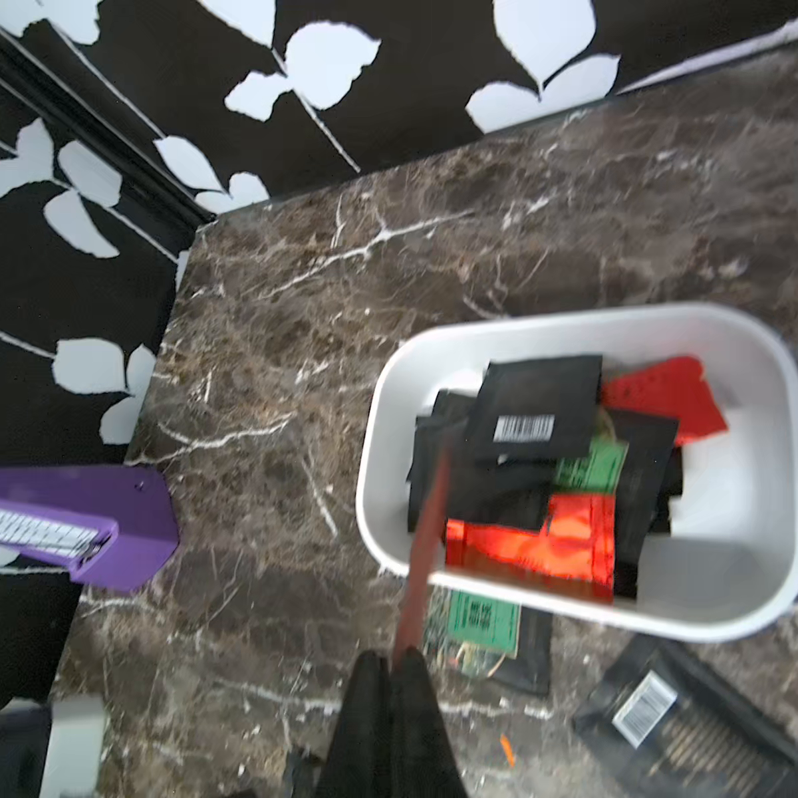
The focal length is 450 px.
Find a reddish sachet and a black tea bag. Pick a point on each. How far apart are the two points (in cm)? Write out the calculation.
Reddish sachet: pixel (666, 389), depth ~ 27.6 cm
Black tea bag: pixel (533, 413), depth ~ 28.5 cm
Offset in the image plane ~ 8.0 cm
Depth offset = 28.5 - 27.6 = 0.9 cm
Total distance = sqrt(offset in the image plane**2 + depth offset**2) = sqrt(8.0**2 + 0.9**2) = 8.1 cm
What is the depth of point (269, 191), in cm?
61.8
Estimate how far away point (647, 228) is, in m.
0.338
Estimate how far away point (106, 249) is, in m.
0.596
